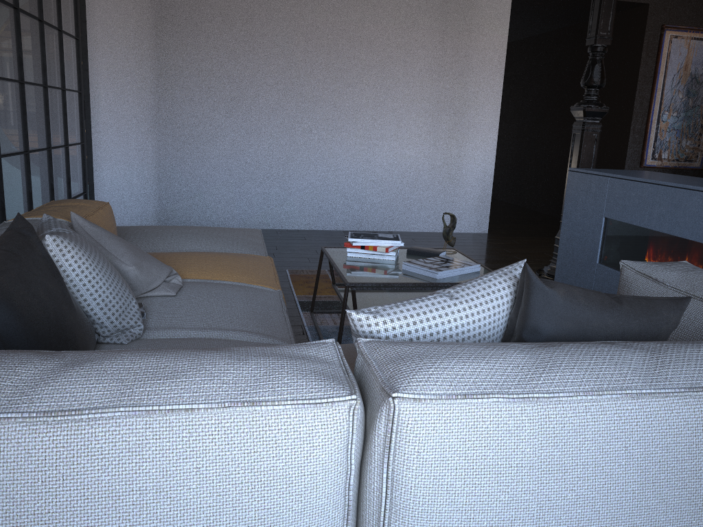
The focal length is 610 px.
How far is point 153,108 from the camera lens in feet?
18.4

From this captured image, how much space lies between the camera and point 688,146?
21.8ft

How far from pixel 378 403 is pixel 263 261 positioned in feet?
6.92

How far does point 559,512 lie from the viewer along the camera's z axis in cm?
101

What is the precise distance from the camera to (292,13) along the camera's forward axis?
222 inches

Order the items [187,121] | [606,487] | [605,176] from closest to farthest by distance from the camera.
1. [606,487]
2. [605,176]
3. [187,121]

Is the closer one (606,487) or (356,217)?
(606,487)

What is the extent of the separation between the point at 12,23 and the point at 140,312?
222 cm

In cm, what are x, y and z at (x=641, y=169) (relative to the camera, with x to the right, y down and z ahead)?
(318, -108, 667)

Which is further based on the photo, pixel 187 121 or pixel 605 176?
pixel 187 121

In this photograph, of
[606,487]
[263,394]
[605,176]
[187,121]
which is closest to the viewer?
[263,394]

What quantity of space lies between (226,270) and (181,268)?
0.19 metres

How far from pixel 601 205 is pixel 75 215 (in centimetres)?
305

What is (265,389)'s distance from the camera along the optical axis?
0.95 m

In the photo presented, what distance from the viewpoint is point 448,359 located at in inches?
41.6

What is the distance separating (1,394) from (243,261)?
6.59ft

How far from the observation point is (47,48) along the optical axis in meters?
3.75

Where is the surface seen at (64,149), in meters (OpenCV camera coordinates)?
(-1.96, -0.80, 4.16)

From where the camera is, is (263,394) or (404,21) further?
(404,21)

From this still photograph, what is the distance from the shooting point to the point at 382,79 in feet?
19.5

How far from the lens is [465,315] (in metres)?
1.30

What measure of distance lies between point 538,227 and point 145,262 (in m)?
5.75

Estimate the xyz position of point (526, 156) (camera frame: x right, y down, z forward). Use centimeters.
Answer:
(255, -161, 887)
